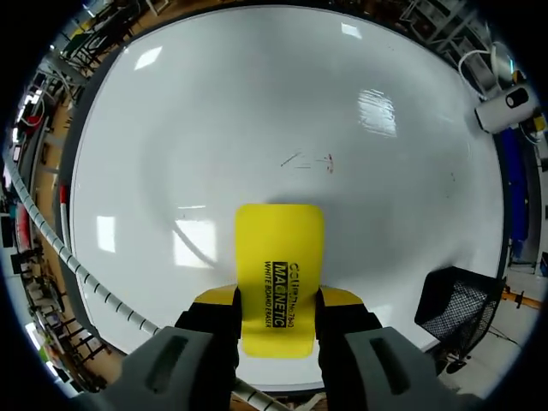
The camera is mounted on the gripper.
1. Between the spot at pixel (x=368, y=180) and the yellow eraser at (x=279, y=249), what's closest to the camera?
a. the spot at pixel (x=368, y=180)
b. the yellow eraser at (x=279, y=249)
b.
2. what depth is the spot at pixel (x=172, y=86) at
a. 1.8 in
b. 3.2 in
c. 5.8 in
c.
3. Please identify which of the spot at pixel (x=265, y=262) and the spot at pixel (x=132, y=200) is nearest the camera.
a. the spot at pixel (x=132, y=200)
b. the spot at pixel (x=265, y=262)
b.
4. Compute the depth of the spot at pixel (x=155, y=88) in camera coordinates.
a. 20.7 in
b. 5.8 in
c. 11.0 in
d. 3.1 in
b.
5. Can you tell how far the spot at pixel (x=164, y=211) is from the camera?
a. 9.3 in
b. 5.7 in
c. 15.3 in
b.
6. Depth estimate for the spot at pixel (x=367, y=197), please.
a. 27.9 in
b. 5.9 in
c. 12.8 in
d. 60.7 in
b.
